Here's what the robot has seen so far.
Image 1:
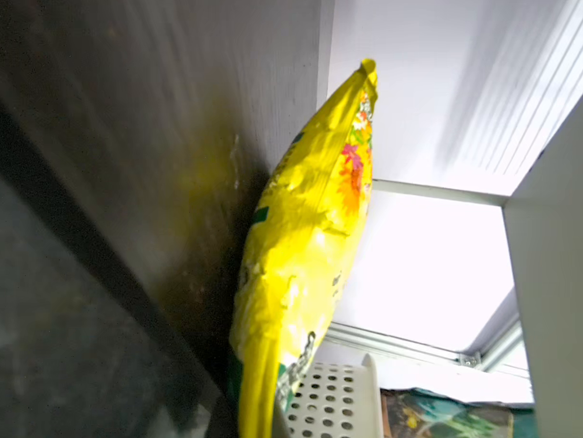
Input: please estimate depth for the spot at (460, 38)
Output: about 38.9 cm
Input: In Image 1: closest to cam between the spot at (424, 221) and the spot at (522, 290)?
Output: the spot at (522, 290)
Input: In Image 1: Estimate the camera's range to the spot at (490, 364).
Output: about 73.8 cm
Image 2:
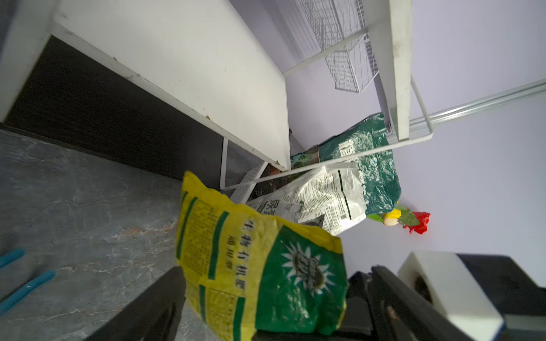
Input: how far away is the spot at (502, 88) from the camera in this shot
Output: about 64.0 cm
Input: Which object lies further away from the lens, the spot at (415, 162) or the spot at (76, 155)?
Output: the spot at (415, 162)
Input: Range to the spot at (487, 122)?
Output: about 66.2 cm
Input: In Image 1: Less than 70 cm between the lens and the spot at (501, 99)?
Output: yep
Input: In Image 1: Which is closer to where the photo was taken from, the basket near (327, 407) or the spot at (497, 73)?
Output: the basket near (327, 407)
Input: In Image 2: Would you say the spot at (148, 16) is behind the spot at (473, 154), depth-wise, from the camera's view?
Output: nope
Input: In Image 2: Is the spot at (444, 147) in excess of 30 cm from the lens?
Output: yep
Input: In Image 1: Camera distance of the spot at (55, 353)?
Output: about 4.7 cm
